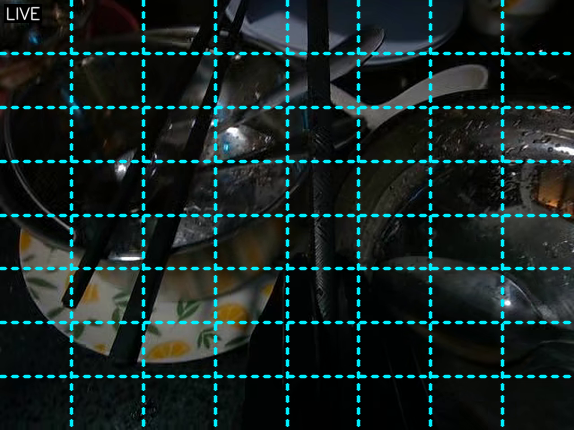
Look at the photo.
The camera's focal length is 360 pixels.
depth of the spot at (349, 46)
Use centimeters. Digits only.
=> 16.3
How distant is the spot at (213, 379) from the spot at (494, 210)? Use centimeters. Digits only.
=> 15.2
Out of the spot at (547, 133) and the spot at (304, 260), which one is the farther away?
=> spot at (547, 133)
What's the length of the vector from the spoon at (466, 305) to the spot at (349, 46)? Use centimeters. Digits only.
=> 12.7
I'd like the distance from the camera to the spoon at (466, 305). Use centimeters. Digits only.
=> 15.9
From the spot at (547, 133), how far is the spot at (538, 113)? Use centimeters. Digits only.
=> 0.9
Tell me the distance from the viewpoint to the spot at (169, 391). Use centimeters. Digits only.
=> 16.3
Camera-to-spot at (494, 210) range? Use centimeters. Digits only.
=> 16.9
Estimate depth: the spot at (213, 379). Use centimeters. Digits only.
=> 16.6
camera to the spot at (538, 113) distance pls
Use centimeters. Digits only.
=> 15.2
